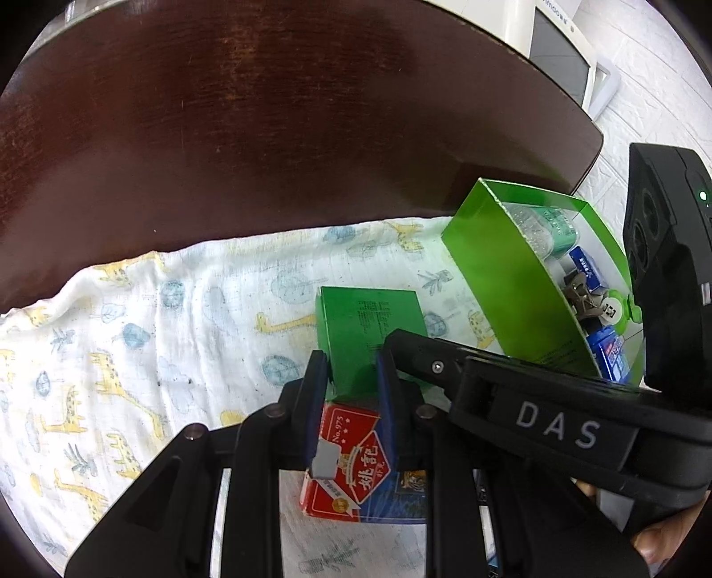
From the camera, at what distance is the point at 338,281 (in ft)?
0.586

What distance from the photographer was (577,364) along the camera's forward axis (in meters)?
0.121

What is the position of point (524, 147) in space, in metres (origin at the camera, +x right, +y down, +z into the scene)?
(0.141, -0.120, 0.173)

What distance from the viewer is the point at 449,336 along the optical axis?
17.7cm

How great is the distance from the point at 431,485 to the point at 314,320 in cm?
12.1

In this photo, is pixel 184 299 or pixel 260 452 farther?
pixel 184 299

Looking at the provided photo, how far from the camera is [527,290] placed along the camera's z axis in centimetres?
15.4

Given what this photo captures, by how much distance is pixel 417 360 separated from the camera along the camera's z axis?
3.99 inches

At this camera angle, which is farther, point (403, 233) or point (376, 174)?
point (403, 233)

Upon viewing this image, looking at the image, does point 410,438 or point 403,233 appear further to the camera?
point 403,233

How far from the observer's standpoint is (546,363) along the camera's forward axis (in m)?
0.144

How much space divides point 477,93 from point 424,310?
0.149 meters

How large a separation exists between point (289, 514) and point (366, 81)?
8.33 inches

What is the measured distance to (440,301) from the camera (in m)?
0.192

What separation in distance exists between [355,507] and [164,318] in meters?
0.145

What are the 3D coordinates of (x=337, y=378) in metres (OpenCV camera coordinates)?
(-0.009, 0.039, 0.117)

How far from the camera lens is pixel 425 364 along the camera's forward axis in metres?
0.097

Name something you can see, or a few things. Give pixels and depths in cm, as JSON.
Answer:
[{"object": "flat green box", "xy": [370, 329], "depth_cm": 13.4}, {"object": "green tray", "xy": [512, 285], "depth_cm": 16.5}, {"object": "giraffe-print cloth", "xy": [178, 320], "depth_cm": 13.4}, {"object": "tiger", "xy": [413, 482], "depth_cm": 10.6}]
